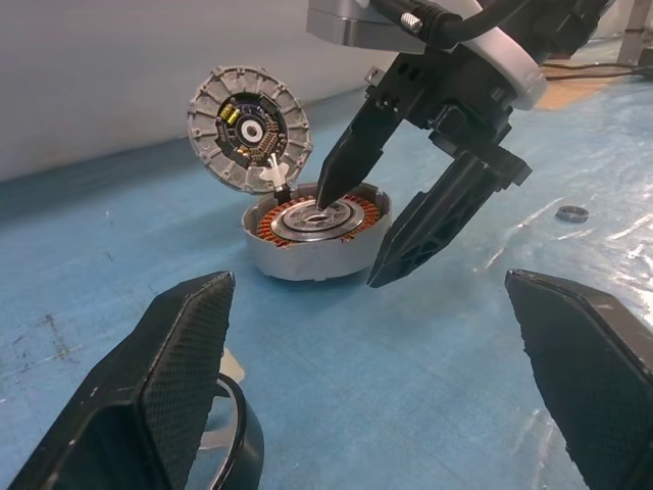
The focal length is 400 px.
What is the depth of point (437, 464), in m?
0.147
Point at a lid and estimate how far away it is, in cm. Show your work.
Location: (248, 125)
Opposite edges: (198, 90), (300, 170)
Size in pixels = √((300 − 198)² + (170 − 90)²) = 130 px
True size ≈ 8.5 cm
Depth = focal length × true size ÷ size in pixels = 400 × 8.5 ÷ 130 = 26.2 cm
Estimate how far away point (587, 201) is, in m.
0.308
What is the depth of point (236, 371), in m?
0.186
